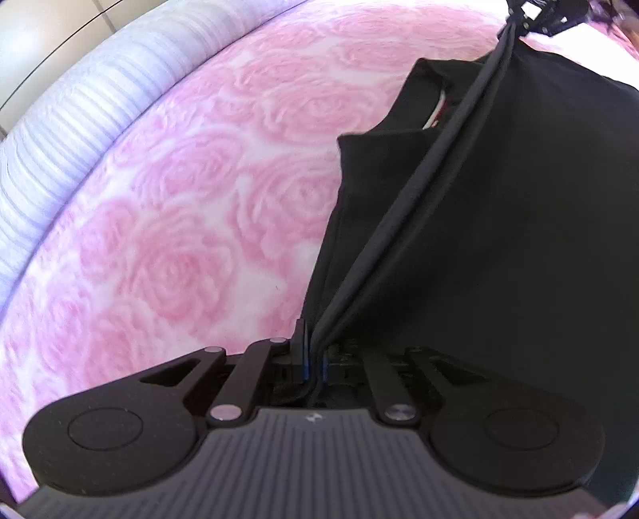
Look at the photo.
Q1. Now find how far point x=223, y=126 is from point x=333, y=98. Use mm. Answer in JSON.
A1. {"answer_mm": 128}

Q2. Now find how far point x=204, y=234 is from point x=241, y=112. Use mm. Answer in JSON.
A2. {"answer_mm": 164}

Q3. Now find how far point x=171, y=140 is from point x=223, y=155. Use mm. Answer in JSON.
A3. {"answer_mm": 98}

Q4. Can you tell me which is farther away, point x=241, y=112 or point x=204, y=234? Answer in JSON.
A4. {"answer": "point x=241, y=112"}

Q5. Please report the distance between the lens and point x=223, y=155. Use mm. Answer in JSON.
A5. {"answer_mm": 282}

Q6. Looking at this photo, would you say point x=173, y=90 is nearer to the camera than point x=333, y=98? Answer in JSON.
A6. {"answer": false}

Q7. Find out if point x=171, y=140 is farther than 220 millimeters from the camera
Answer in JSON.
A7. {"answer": true}

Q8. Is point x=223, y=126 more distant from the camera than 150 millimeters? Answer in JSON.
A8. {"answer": true}

